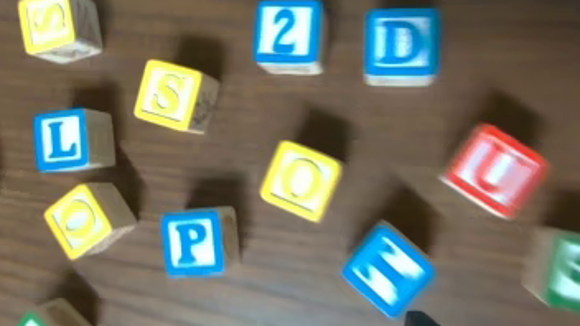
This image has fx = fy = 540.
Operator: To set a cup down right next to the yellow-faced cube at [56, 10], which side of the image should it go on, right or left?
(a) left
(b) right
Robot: a
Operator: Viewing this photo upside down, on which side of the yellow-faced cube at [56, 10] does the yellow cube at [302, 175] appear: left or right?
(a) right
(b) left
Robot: b
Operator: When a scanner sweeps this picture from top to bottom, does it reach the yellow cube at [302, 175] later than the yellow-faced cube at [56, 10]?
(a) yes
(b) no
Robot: a
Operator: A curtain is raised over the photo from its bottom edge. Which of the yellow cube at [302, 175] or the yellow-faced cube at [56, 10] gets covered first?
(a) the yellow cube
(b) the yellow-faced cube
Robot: a
